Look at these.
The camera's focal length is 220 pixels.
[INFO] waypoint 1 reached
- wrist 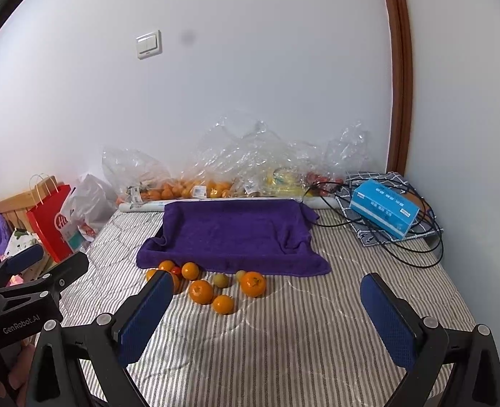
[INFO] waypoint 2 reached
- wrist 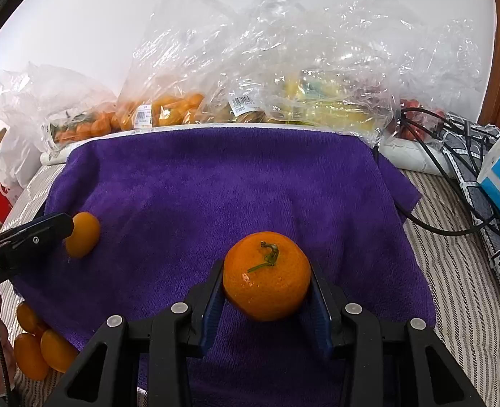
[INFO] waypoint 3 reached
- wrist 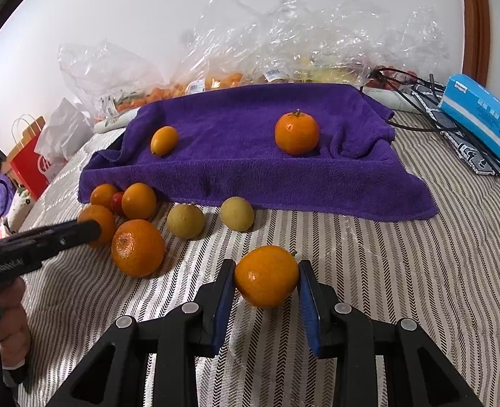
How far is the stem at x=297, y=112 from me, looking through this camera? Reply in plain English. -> The distance between the lens and the stem at x=297, y=112 is 7.6 in.
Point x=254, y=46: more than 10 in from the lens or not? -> Yes.
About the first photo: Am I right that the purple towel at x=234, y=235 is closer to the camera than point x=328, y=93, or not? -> Yes.
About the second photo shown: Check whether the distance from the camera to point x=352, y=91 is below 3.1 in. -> No.
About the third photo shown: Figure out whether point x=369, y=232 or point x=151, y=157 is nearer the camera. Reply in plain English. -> Between point x=151, y=157 and point x=369, y=232, the one closer to the camera is point x=369, y=232.
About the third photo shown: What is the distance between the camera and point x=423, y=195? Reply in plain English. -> The camera's distance to point x=423, y=195 comes out to 5.4 in.
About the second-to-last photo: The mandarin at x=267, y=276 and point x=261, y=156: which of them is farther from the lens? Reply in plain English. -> Of the two, the mandarin at x=267, y=276 and point x=261, y=156, the farther is point x=261, y=156.
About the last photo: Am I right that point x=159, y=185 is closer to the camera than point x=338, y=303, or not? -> No.
